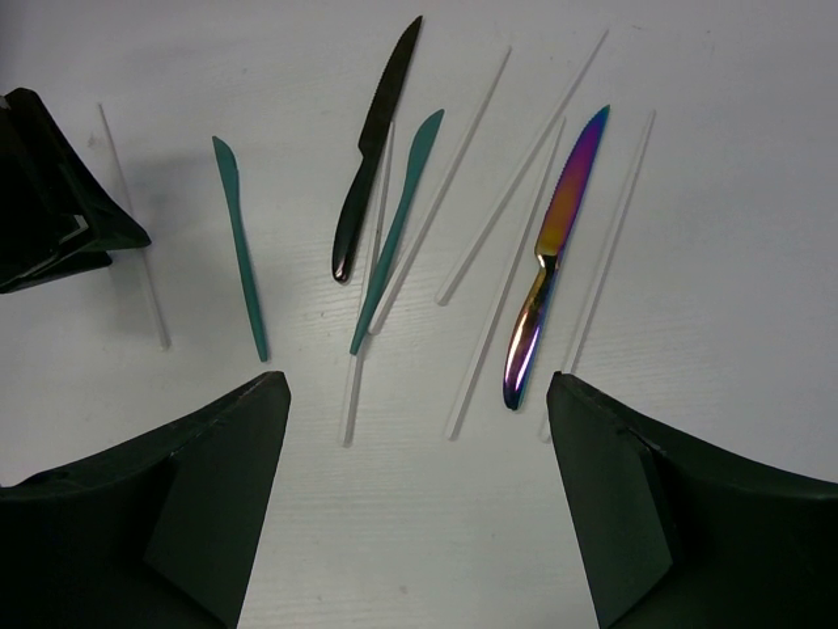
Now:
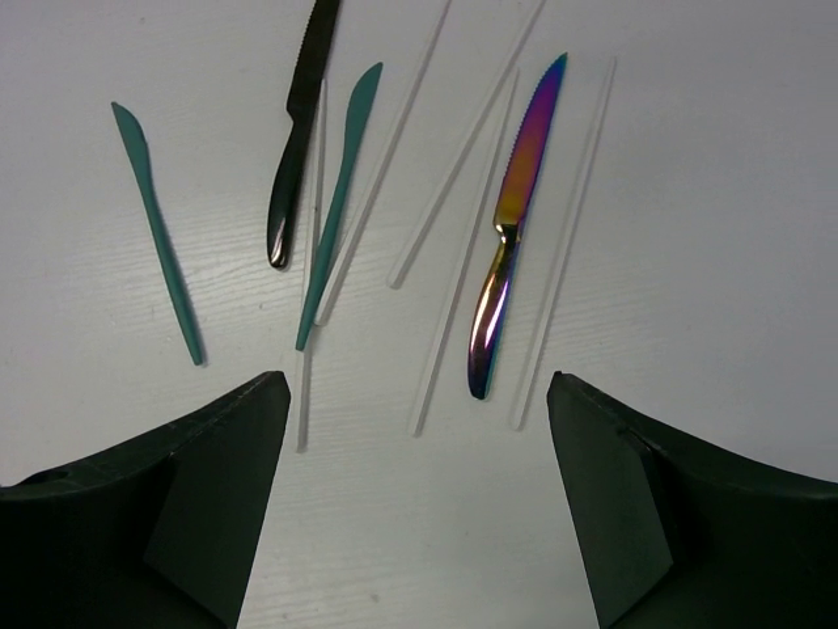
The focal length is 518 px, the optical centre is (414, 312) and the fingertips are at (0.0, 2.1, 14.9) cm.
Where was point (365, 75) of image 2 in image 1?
[429, 119]
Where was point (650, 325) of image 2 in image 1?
[678, 353]
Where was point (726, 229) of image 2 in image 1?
[754, 268]
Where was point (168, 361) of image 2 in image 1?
[238, 356]
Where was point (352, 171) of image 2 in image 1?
[411, 200]
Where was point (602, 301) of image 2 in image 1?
[633, 327]
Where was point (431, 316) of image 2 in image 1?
[473, 331]
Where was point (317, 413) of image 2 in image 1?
[364, 412]
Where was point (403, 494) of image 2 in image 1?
[437, 493]
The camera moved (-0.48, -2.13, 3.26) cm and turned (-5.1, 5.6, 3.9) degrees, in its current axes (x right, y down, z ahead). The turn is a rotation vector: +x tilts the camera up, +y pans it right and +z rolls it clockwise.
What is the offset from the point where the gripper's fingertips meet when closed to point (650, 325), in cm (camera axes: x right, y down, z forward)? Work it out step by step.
In image 1: (678, 353)
Lens distortion: small
Corrected for the turn = (678, 353) rotated by (5.1, -5.6, -3.9) degrees = (617, 290)
Disparity in y = 290 - 325 = -35 px
Pixels from centre = 290 - 312 = -22 px
Depth = (focal length × move down - pixels from centre × move ahead) / disparity = (518 × (-2.13) - (-22) × 3.26) / (-35) = (-1103.34 - (-71.72)) / (-35) = -1031.62 / (-35) = 29.5 cm
Right of the camera = (x - centre x) × depth / focal length = (650 - 414) × 29.5 / 518 = 13.4 cm
Down from the camera = (y - centre y) × depth / focal length = (325 - 312) × 29.5 / 518 = 0.7 cm
From the fingertips = (right, down, depth) - fingertips = (13.4, 0.7, 29.5) - (0.0, 2.1, 14.9) = (13.4, -1.4, 14.6) cm
Between the fingers? no
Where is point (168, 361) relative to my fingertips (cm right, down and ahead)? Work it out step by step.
In image 1: (238, 356)
Lens distortion: small
Corrected for the turn = (238, 356) rotated by (5.1, -5.6, -3.9) degrees = (182, 325)
Disparity in y = 325 - 361 = -36 px
Pixels from centre = 325 - 312 = 13 px
Depth = (focal length × move down - pixels from centre × move ahead) / disparity = (518 × (-2.13) - 13 × 3.26) / (-36) = (-1103.34 - 42.38) / (-36) = -1145.72 / (-36) = 31.8 cm
Right of the camera = (x - centre x) × depth / focal length = (168 - 414) × 31.8 / 518 = -15.1 cm
Down from the camera = (y - centre y) × depth / focal length = (361 - 312) × 31.8 / 518 = 3.0 cm
From the fingertips = (right, down, depth) - fingertips = (-15.1, 3.0, 31.8) - (0.0, 2.1, 14.9) = (-15.1, 0.9, 16.9) cm
Between the fingers? no
